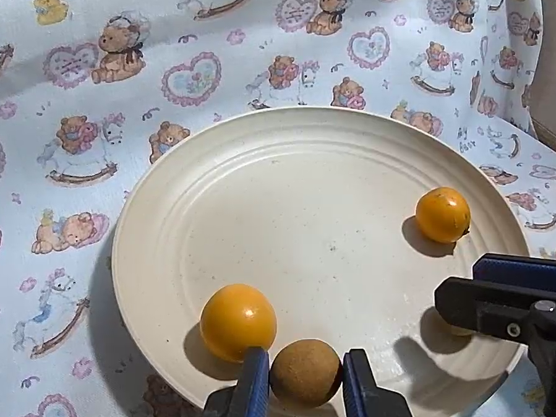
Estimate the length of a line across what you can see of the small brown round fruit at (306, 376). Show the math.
Real span ≈ 2.2 cm
Endpoints: (306, 339), (306, 408)
Apparent span = 408 - 339 = 69 px
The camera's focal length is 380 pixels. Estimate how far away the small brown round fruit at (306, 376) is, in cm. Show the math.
Distance = focal length * real span / apparent span = 380 * 2.2 / 69 = 12.1 cm
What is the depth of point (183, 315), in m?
0.15
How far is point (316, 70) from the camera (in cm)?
23.5
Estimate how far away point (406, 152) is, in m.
0.22
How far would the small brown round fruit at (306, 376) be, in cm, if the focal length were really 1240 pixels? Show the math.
Distance = focal length * real span / apparent span = 1240 * 2.2 / 69 = 39.5 cm
